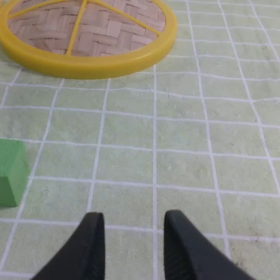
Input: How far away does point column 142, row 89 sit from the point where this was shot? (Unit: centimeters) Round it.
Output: ~36 centimeters
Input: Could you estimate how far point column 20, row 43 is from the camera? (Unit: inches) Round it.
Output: ~15 inches
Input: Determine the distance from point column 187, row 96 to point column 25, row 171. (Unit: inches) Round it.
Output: ~7 inches
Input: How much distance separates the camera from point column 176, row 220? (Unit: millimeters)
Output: ~106 millimeters
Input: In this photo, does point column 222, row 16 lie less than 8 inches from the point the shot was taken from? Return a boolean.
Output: false
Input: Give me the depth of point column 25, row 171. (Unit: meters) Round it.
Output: ~0.26 meters
